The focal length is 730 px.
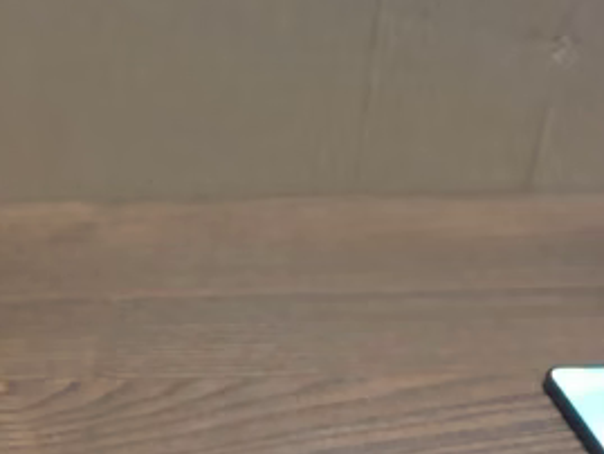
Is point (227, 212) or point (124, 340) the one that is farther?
point (227, 212)

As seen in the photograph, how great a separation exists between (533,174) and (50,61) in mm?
411

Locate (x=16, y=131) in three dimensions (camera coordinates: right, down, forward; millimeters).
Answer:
(-233, -80, 576)

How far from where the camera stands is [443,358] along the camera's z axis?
43.1 cm

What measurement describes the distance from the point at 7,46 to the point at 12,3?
0.105ft

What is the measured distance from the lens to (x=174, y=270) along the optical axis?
503mm

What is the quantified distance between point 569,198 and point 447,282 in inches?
7.71

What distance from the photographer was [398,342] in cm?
44.2

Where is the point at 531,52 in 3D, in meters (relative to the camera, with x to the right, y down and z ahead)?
(0.172, -0.133, 0.628)

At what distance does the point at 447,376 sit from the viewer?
415 mm

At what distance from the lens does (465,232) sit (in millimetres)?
588

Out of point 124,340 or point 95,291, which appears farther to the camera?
point 95,291

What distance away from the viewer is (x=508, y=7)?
24.01 inches

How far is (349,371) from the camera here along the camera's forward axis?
411mm

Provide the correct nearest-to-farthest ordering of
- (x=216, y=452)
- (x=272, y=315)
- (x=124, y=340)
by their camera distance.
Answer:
(x=216, y=452)
(x=124, y=340)
(x=272, y=315)

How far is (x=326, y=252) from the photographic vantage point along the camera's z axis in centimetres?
54.3

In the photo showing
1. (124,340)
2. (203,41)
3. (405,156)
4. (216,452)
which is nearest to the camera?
(216,452)

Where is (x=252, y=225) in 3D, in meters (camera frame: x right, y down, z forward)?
(-0.040, 0.000, 0.575)

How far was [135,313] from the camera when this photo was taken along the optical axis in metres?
0.450

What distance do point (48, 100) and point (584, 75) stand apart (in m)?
0.426

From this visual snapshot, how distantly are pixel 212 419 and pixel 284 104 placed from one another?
313 millimetres

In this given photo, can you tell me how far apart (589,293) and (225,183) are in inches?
11.14

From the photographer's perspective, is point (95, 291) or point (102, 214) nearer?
point (95, 291)
